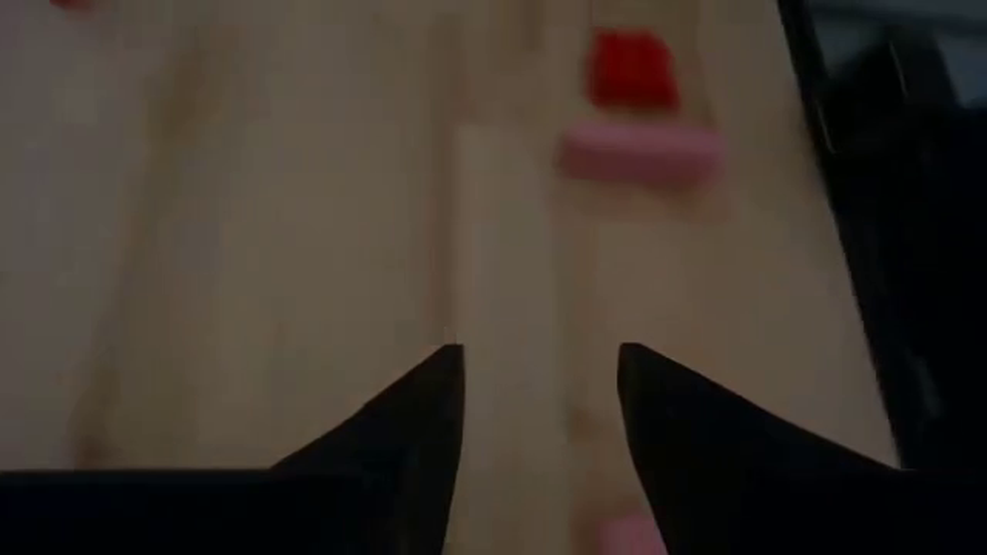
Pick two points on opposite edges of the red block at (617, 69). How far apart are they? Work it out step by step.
Physical size ≈ 4.3 cm
Opposite edges: (589, 69), (671, 69)
Apparent size = 671 - 589 = 82 px
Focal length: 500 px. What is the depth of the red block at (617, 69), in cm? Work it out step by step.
Distance from the camera = focal length · physical size / apparent size = 500 · 4.3 / 82 = 26.2 cm
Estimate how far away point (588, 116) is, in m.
0.266
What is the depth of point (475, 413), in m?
0.206
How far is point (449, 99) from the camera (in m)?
0.258
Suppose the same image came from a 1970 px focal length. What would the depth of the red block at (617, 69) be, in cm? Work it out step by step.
Distance from the camera = focal length · physical size / apparent size = 1970 · 4.3 / 82 = 103.3 cm
